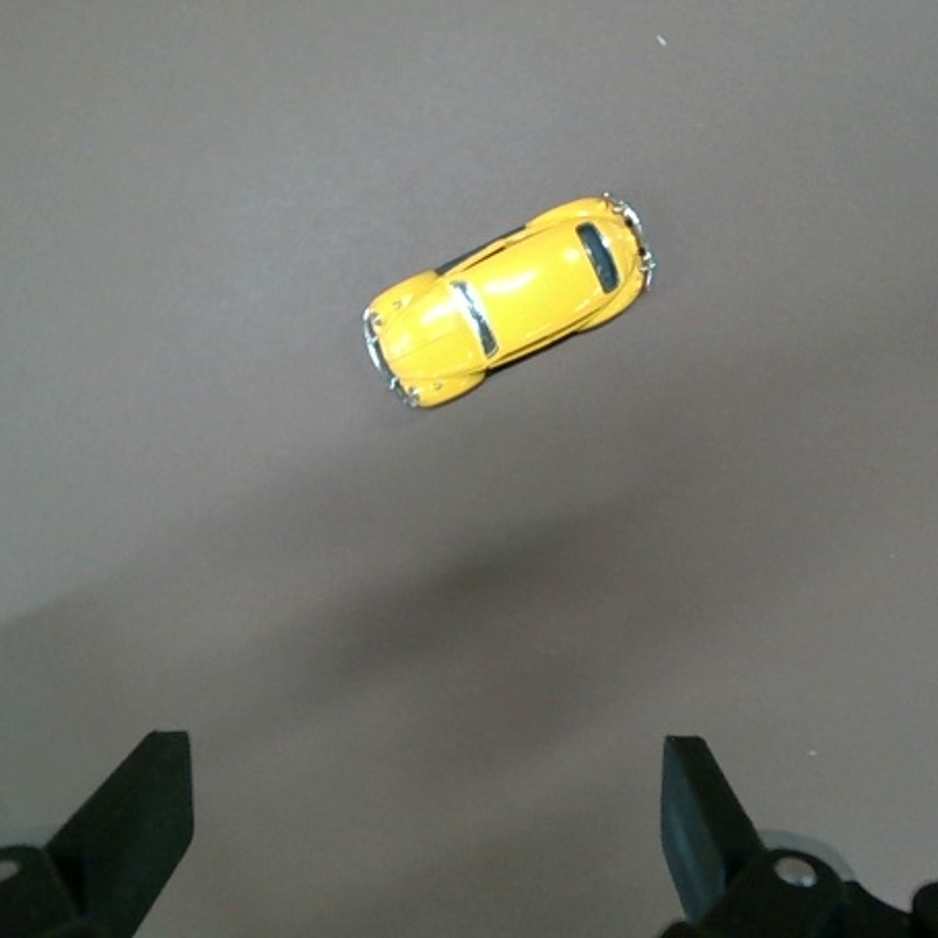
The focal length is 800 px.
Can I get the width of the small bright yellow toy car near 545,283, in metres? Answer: 0.042 metres
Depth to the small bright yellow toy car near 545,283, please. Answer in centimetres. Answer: 28.7 centimetres
